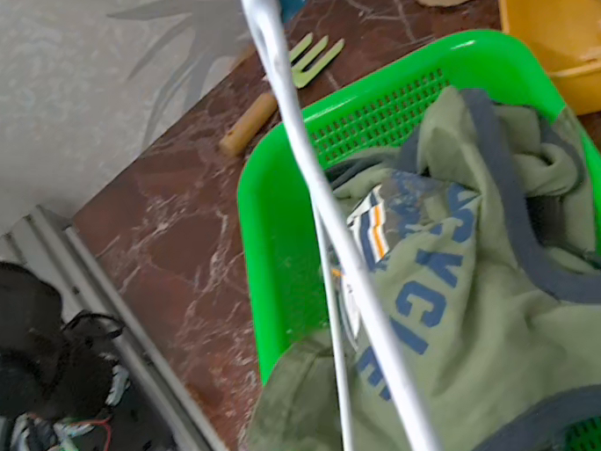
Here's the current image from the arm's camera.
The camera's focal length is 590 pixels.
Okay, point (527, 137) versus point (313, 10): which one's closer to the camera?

point (527, 137)

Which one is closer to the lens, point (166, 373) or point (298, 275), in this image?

point (298, 275)

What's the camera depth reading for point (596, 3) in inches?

around 22.4in

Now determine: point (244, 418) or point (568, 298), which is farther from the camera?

point (244, 418)

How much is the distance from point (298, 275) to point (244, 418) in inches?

around 4.9in

